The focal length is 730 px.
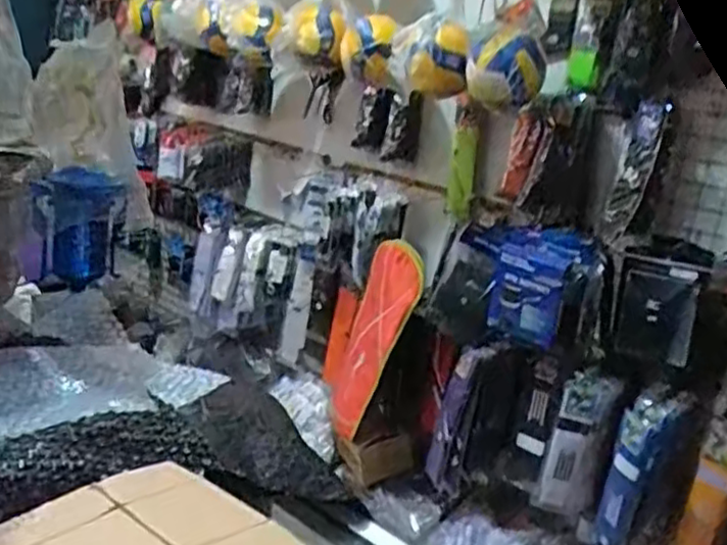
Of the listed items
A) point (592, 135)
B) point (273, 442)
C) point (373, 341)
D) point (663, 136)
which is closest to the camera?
point (273, 442)

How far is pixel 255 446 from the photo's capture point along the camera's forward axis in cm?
69.3

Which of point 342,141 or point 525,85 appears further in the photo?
point 342,141

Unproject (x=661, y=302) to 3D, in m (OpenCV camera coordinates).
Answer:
(0.683, 0.069, 1.675)

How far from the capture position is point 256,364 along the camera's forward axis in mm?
2769

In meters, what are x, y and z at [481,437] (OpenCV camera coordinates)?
(0.319, 0.446, 1.974)

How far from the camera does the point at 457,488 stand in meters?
2.05

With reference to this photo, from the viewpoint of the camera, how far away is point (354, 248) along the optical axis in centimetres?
223.5

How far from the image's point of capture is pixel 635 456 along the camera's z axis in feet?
5.49

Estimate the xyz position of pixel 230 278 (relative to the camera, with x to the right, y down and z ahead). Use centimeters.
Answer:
(-49.0, 2.1, 268.5)

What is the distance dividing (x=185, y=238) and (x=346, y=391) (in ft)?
2.96

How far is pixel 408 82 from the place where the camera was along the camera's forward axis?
6.697 ft

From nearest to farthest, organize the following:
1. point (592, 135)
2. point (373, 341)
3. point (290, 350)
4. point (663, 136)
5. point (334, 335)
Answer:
point (663, 136), point (592, 135), point (373, 341), point (334, 335), point (290, 350)

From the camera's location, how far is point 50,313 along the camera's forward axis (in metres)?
0.79

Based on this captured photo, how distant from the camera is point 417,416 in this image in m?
2.12

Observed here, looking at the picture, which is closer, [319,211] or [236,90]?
[319,211]

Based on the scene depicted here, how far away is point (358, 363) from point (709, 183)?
1078 mm

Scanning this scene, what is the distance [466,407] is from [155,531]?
1.51 m

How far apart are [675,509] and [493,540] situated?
45.9 centimetres

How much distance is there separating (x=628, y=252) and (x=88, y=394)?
4.460ft

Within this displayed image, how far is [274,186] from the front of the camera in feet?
9.12

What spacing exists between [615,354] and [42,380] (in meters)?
1.39

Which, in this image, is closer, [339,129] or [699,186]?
[699,186]
